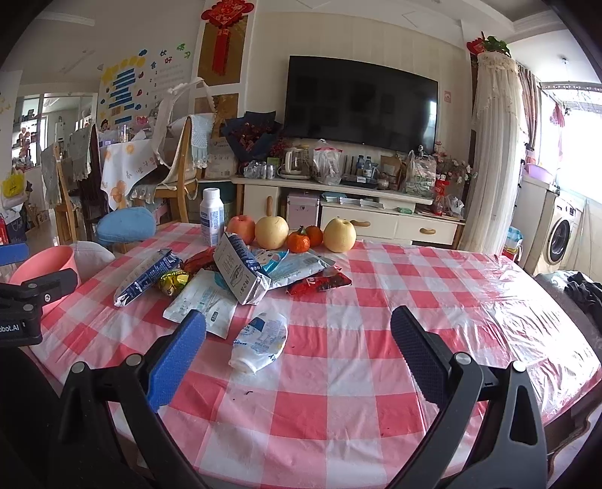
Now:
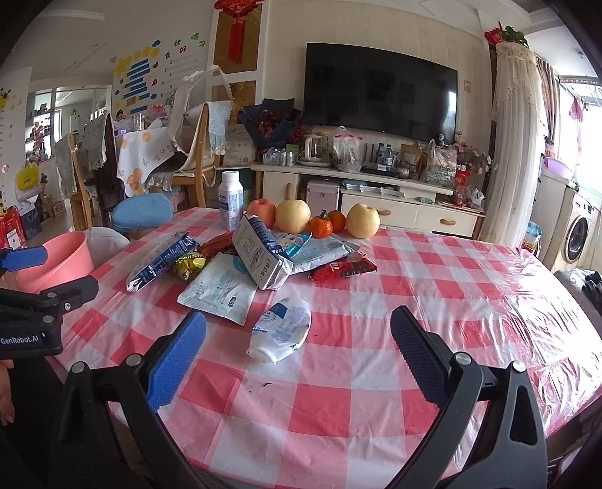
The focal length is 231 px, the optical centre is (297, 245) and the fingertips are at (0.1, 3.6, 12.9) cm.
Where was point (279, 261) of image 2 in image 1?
[257, 278]
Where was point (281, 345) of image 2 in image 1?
[260, 355]
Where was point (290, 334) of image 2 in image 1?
[269, 345]
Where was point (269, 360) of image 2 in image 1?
[249, 370]
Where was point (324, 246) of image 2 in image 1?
[301, 262]
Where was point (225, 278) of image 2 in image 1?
[207, 294]
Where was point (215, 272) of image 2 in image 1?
[198, 287]
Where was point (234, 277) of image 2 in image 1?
[215, 292]
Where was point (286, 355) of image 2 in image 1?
[265, 365]
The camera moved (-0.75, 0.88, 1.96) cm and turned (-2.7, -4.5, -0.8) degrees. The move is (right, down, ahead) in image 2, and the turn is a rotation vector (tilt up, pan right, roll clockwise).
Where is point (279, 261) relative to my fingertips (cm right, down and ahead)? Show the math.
Same point in image 1: (257, 278)
Lens distortion: small
With the camera's turn undone = (257, 278) rotated by (2.7, 4.5, 0.8) degrees = (275, 266)
Shift in y = 266 − 261 = 5 px, too small to triangulate
Depth ≈ 30.4 cm
Right of the camera = (x − centre x) × depth ÷ focal length = (279 − 297) × 30.4 ÷ 231 = -2.4 cm
Down from the camera = (y − centre y) × depth ÷ focal length = (261 − 245) × 30.4 ÷ 231 = 2.1 cm
From the fingertips = (right, down, depth) − fingertips = (-2.4, 2.1, 30.4) − (0.1, 3.6, 12.9) = (-2.5, -1.5, 17.5) cm
Is that point where the fingertips would close? no
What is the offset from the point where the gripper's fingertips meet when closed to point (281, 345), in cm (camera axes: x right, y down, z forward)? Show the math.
Same point in image 1: (260, 355)
Lens distortion: small
With the camera's turn undone = (260, 355) rotated by (2.7, 4.5, 0.8) degrees = (278, 341)
Shift in y = 341 − 345 = -4 px, too small to triangulate
Depth ≈ 22.3 cm
Right of the camera ≈ -1.7 cm
Down from the camera ≈ 10.3 cm
From the fingertips = (right, down, depth) − fingertips = (-1.7, 10.3, 22.3) − (0.1, 3.6, 12.9) = (-1.8, 6.7, 9.4) cm
Is that point where the fingertips would close? no
